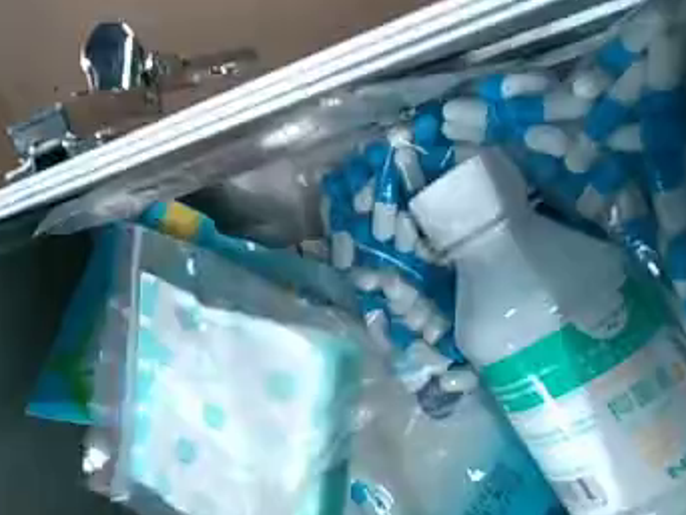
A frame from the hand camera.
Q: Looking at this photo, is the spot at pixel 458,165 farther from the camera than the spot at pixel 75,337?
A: no
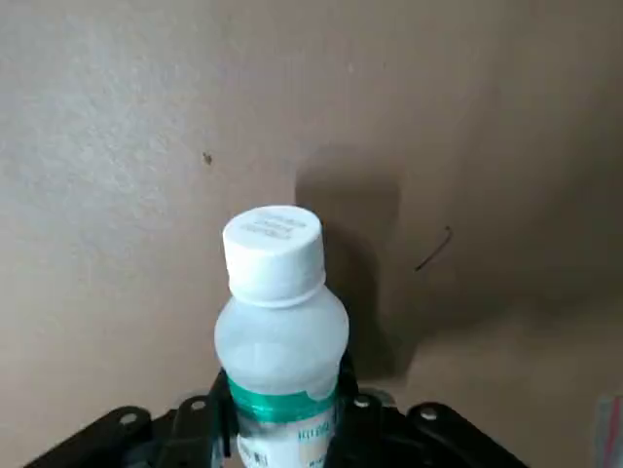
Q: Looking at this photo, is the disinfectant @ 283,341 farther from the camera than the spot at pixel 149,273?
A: no
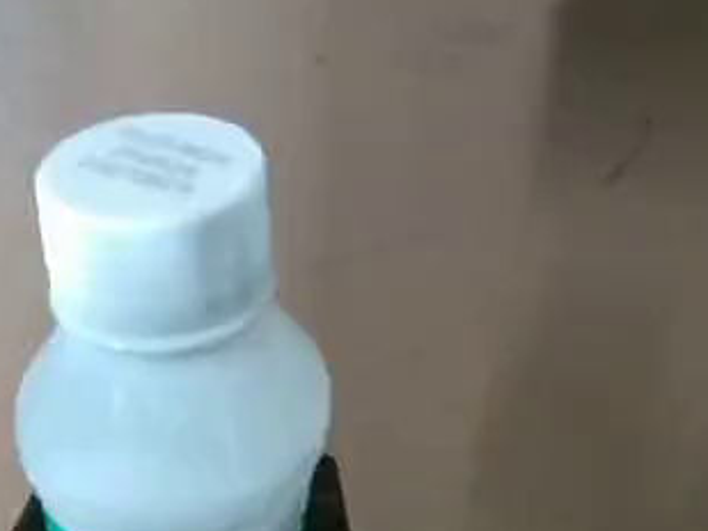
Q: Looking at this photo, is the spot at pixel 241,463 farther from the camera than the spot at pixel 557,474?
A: no
